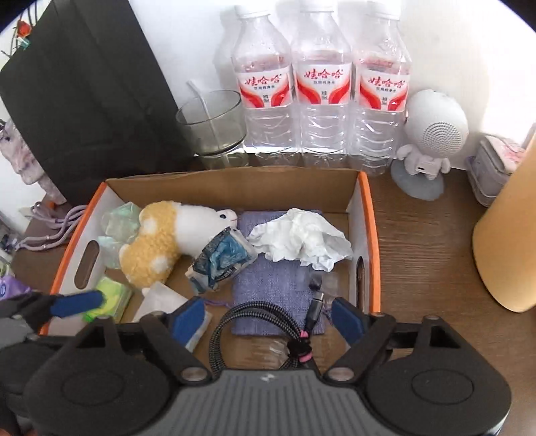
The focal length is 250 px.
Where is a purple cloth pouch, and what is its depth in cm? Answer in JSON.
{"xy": [274, 285], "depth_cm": 23.1}
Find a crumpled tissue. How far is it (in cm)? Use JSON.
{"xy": [301, 238], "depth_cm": 22.2}
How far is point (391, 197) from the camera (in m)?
0.282
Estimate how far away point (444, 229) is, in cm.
24.7
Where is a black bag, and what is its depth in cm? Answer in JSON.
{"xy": [83, 91], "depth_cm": 16.4}
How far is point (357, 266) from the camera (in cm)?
21.4
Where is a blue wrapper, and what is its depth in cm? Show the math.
Position in the image: (224, 258)
Opposite edges: (190, 282), (246, 239)
Apparent span = √((246 − 190)² + (282 − 239)²) = 71 px
Real span ≈ 6.5 cm
Depth = focal length × real span ÷ apparent span = 250 × 6.5 ÷ 71 = 22.9 cm
